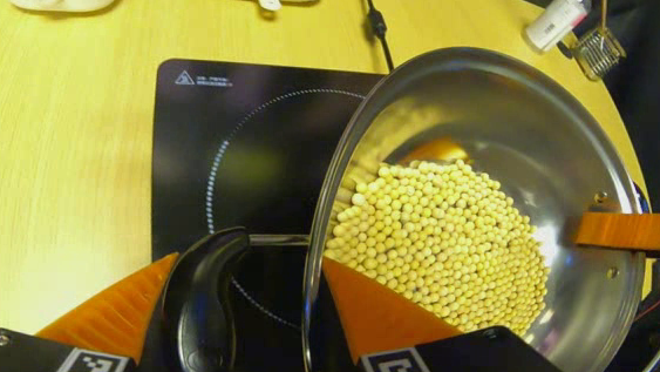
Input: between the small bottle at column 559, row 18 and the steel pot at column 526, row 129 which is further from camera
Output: Measured from the camera, the farther of the small bottle at column 559, row 18 and the steel pot at column 526, row 129 is the small bottle.
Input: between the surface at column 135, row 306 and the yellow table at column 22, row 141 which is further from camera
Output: Measured from the camera, the farther of the surface at column 135, row 306 and the yellow table at column 22, row 141 is the yellow table at column 22, row 141.
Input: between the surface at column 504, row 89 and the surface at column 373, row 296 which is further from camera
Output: Measured from the camera, the farther of the surface at column 504, row 89 and the surface at column 373, row 296 is the surface at column 504, row 89.
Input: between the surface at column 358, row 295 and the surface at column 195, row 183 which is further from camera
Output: Measured from the camera, the farther of the surface at column 358, row 295 and the surface at column 195, row 183 is the surface at column 195, row 183.
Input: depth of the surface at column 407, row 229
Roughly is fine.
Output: From the lens, the surface at column 407, row 229 is about 21 centimetres away.
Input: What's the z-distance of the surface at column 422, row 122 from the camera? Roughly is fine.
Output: In camera coordinates, the surface at column 422, row 122 has a depth of 21 centimetres.
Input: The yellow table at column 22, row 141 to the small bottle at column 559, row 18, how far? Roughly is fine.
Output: The estimated distance from the small bottle at column 559, row 18 to the yellow table at column 22, row 141 is 64 centimetres.
